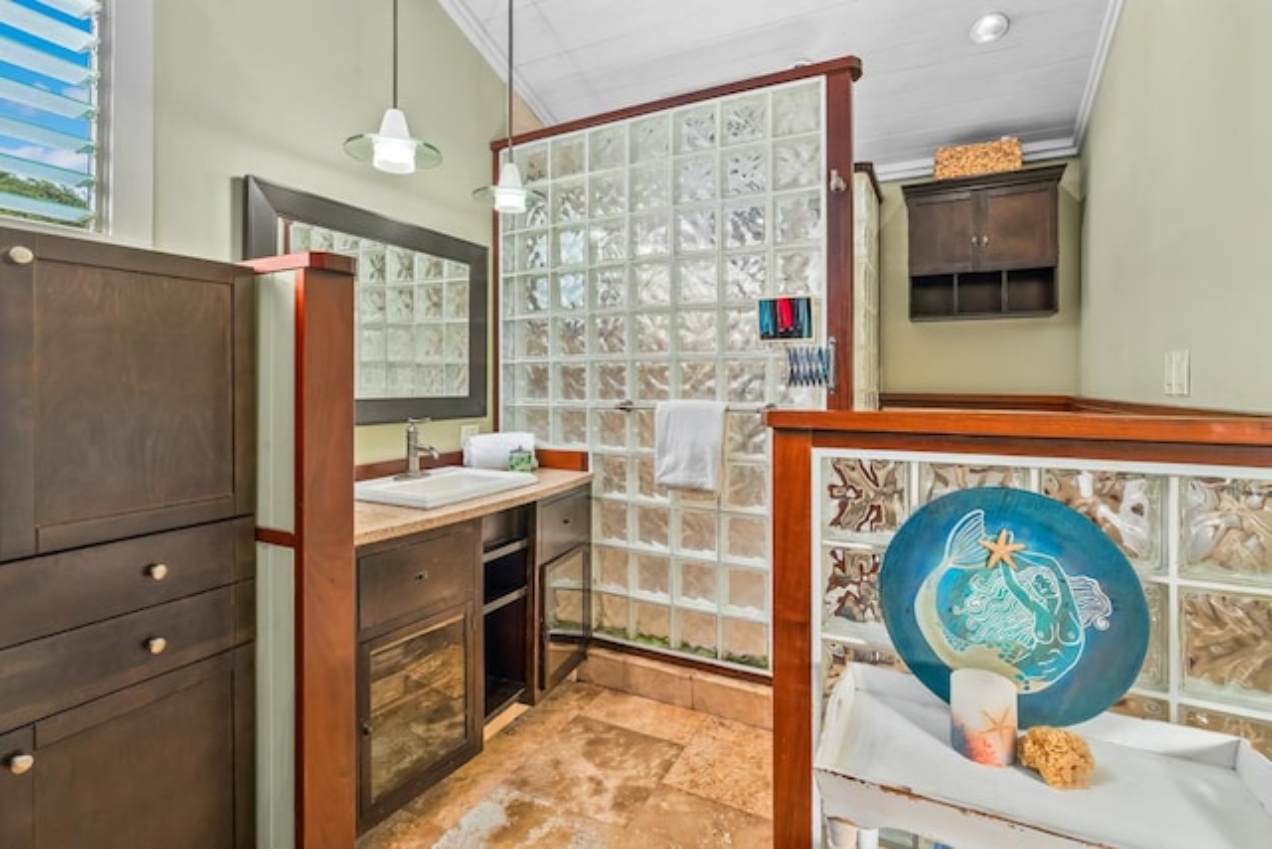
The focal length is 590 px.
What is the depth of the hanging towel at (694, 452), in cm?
219.3
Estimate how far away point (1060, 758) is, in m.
0.785
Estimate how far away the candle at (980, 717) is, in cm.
82.5
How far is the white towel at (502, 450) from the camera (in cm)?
248.2
